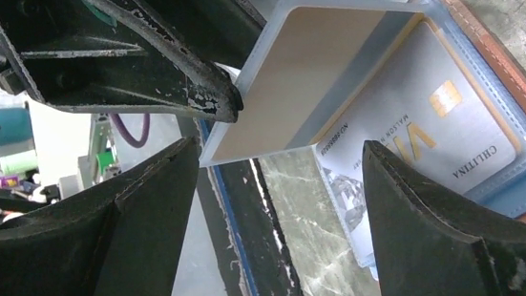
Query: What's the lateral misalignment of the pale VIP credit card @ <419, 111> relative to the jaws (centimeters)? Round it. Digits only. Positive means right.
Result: 5
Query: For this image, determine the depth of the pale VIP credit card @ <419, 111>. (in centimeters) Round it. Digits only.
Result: 15
